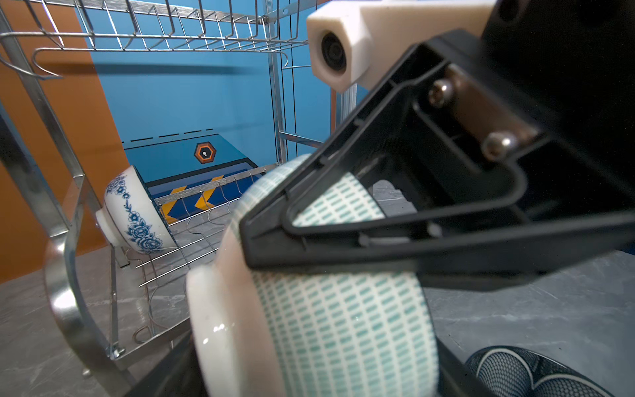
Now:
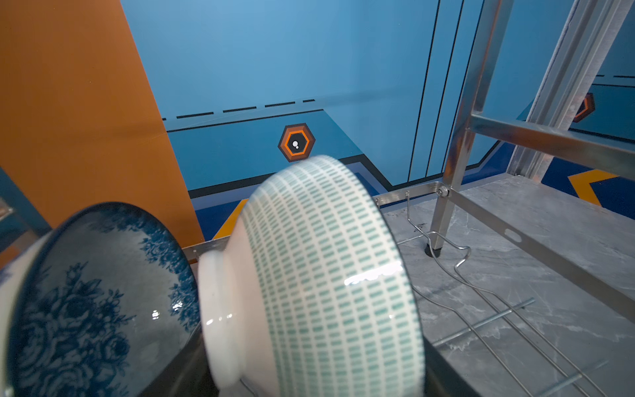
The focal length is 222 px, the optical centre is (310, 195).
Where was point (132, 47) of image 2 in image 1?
[107, 106]
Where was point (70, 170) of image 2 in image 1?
[60, 174]
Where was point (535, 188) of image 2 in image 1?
hidden
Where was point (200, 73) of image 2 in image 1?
[145, 117]
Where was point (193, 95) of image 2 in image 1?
[141, 129]
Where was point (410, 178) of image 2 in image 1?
hidden
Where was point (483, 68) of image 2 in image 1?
[278, 115]
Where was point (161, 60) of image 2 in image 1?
[123, 111]
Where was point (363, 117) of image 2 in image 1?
[243, 137]
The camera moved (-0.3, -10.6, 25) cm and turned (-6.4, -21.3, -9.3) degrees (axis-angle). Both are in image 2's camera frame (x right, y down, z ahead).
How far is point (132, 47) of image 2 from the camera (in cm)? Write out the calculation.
In image 1: (107, 106)
Lens distortion: small, but non-square pixels can throw off triangulation
Depth by eye ≈ 18.8 cm
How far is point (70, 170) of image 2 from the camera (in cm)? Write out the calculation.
In image 1: (60, 174)
Lens distortion: small
Without the rotation = (60, 174) rotated by (6.4, 21.3, 9.3) degrees = (199, 132)
Shift in x = 199 - 70 = 129 px
Pixels from centre = 199 - 310 = -111 px
Depth = (focal length × move right - pixels from centre × move ahead) / shift = (222 × (-0.3) - (-111) × 25) / 129 = (-66.6 - (-2775)) / 129 = 2708.4 / 129 = 21.0 cm
